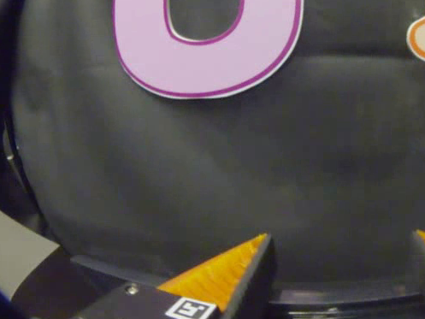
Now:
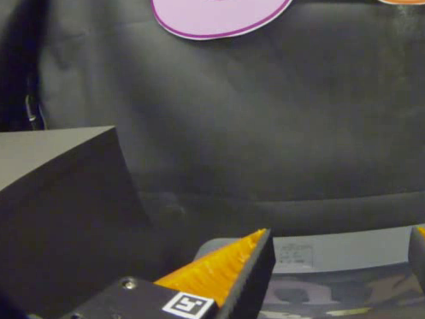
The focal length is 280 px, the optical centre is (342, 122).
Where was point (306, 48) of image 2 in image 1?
[312, 119]
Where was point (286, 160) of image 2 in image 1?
[286, 246]
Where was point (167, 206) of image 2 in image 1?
[156, 269]
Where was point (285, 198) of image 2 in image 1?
[285, 280]
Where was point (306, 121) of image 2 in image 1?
[311, 209]
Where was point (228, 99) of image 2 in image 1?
[212, 177]
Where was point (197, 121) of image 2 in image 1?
[177, 196]
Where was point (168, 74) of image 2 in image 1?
[140, 138]
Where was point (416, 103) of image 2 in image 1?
out of view
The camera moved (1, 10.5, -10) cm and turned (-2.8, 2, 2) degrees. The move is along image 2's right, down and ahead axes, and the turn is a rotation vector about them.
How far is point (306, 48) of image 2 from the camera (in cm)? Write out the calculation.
Same point in image 1: (312, 119)
Lens distortion: too large to triangulate
Depth by eye ≈ 38.7 cm
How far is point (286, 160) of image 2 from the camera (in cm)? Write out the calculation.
Same point in image 1: (286, 246)
Lens distortion: too large to triangulate
Depth by eye ≈ 43.7 cm
